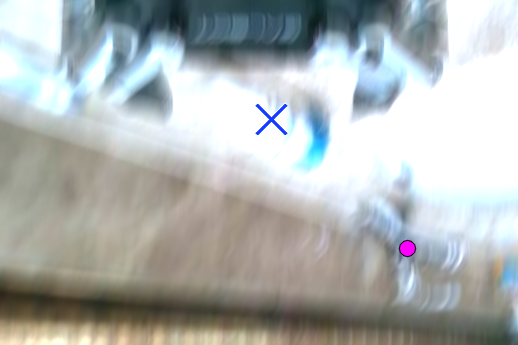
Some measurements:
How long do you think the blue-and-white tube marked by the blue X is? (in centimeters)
14

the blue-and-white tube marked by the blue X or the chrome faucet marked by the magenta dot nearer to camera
blue-and-white tube

